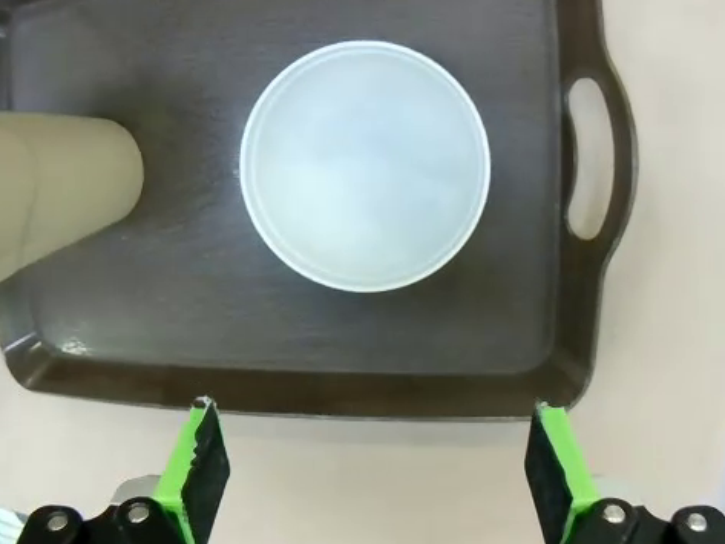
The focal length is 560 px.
What is the depth value of the tray located at (531, 20) (inches)?
About 10.5 inches.

Which is at less depth: the point at (14, 472) or the point at (724, 77)?
The point at (724, 77).

Tell me the distance between the camera and the point at (206, 359). In inches, please.
About 13.5 inches.

